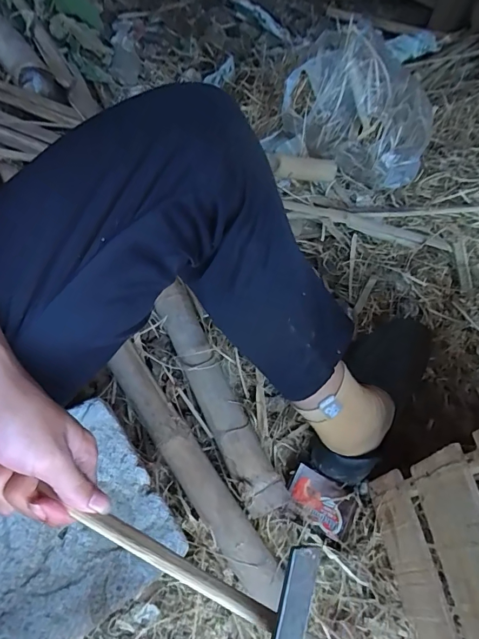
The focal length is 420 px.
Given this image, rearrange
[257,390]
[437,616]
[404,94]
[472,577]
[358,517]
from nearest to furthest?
1. [472,577]
2. [437,616]
3. [358,517]
4. [257,390]
5. [404,94]

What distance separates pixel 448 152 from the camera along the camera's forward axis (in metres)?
0.918

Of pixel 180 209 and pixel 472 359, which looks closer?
pixel 180 209

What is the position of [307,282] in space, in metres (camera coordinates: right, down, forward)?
(0.073, -0.040, 0.446)

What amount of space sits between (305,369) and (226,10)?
129.4 centimetres

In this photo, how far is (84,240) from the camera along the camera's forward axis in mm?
331

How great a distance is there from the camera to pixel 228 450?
54.2cm

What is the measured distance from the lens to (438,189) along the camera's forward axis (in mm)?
878

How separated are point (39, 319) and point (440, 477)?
39.8cm

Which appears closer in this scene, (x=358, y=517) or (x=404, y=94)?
(x=358, y=517)

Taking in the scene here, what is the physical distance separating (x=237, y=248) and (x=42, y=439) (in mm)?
226

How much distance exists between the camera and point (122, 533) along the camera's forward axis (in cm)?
28.1

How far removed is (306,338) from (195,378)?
0.213m

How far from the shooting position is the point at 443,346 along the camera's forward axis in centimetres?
70.2

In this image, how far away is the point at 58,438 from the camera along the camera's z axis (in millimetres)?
268

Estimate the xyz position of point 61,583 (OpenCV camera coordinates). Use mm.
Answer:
(-166, 247, 389)

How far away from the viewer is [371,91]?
0.775 m

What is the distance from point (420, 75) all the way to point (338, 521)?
111.8 cm

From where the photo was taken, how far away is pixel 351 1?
154.4 cm

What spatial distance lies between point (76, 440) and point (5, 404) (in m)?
0.057

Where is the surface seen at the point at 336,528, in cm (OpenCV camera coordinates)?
(12.3, 26.5, 52.7)

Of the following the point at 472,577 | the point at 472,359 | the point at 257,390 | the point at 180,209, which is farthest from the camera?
the point at 472,359

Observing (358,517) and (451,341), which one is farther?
(451,341)
